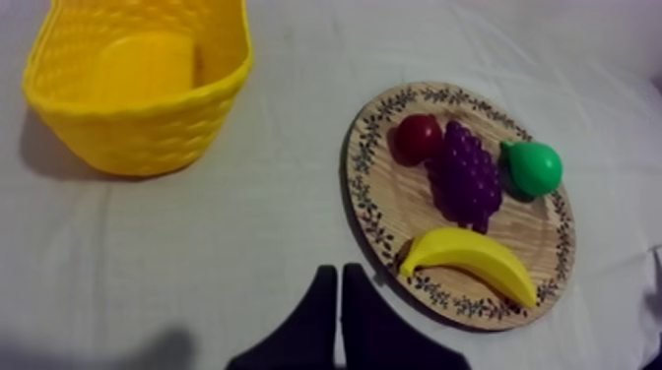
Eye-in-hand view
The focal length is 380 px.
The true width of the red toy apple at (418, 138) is 5.2 centimetres.
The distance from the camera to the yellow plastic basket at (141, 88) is 37.0 centimetres.
